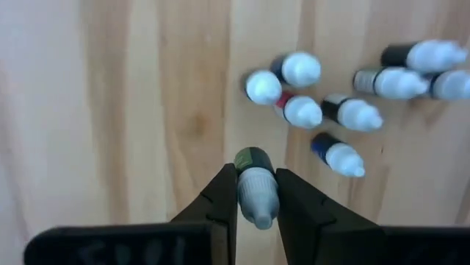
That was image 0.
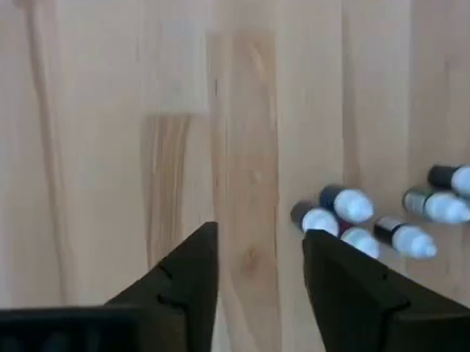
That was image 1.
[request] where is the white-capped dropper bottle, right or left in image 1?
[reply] right
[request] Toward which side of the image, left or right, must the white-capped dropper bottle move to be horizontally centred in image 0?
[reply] left
